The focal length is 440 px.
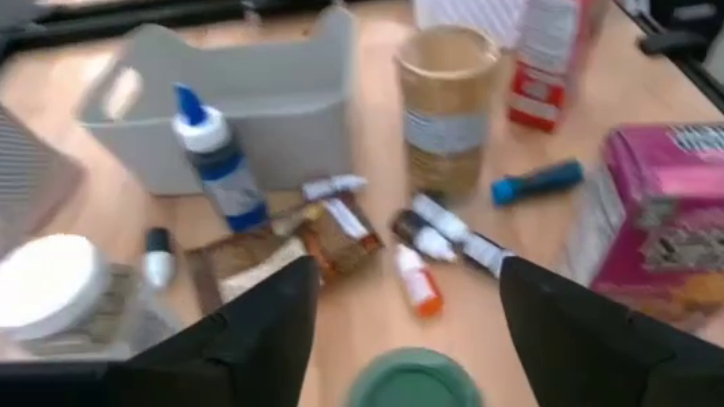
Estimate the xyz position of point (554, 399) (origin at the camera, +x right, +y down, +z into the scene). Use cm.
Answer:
(3.6, 3.7, 8.1)

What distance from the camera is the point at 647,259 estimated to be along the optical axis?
0.189 m

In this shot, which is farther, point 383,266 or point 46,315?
point 383,266

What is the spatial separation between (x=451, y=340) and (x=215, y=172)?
17.7cm

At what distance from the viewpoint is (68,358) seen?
0.197 metres

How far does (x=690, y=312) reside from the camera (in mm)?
220

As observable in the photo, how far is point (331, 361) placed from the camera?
259 mm

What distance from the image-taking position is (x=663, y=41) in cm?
40.9

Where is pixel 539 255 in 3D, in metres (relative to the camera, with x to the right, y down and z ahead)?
(0.117, 0.034, 0.286)

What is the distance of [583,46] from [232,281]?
29.9 cm

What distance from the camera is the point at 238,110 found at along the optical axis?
42.4 cm

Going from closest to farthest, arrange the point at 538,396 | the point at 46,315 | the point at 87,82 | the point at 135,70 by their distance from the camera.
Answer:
the point at 538,396, the point at 46,315, the point at 135,70, the point at 87,82

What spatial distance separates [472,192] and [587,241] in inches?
4.68

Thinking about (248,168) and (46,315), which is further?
(248,168)

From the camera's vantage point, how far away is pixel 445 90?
0.244 metres

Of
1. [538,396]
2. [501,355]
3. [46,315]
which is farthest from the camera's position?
[501,355]

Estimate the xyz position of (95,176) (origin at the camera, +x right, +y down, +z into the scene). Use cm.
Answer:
(-23.3, -2.4, 38.9)

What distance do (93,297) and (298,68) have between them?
0.916 feet

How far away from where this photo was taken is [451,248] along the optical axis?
0.944 ft

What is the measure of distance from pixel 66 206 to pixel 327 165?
226 millimetres

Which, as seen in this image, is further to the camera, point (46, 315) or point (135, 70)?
point (135, 70)

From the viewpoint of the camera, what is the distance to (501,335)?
25.6 centimetres

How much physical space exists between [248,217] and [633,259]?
0.237 meters
